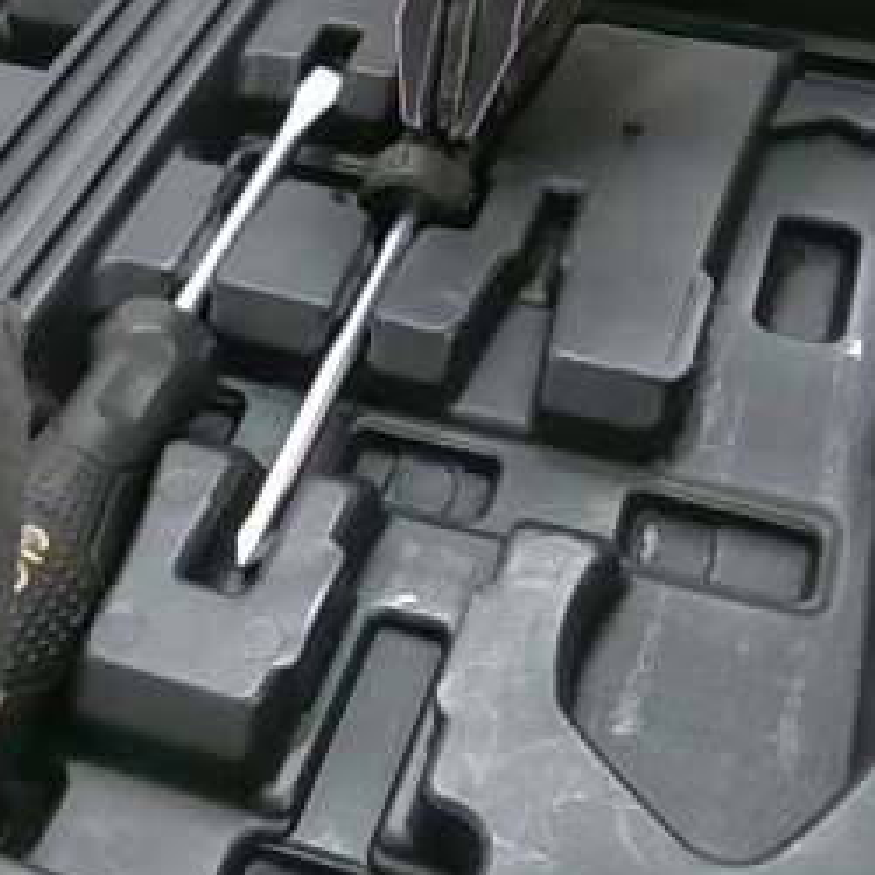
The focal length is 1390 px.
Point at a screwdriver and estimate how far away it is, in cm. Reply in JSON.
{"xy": [152, 376], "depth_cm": 20.4}
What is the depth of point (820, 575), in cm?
19.8
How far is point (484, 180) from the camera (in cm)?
23.4
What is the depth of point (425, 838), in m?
0.171
